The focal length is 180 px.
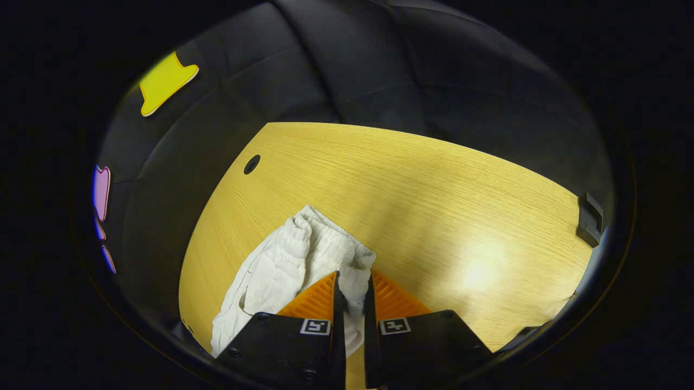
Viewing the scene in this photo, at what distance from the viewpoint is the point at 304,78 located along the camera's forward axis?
39.5 cm

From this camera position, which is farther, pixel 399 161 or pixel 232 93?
pixel 232 93

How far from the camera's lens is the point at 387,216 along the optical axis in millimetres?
162

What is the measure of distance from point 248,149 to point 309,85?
0.978 ft

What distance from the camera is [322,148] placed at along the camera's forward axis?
260 mm

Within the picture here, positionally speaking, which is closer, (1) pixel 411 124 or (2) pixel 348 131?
(2) pixel 348 131

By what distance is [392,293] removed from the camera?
3.77 inches

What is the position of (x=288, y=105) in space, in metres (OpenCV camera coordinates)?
(-0.179, -0.323, 0.431)

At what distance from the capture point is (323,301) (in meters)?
0.090

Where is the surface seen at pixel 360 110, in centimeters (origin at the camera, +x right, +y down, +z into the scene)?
(4.1, -33.0, 49.6)

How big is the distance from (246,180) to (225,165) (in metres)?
0.155

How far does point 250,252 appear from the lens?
209 millimetres

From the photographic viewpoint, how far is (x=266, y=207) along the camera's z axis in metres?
0.242

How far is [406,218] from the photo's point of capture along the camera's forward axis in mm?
154

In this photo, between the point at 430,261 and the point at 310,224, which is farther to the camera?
the point at 310,224

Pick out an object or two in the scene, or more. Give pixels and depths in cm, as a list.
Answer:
- elastic waist (332, 227): 17.5 cm
- table (434, 184): 16.0 cm

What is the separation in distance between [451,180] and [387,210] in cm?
7.7

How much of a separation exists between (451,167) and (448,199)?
0.043 metres
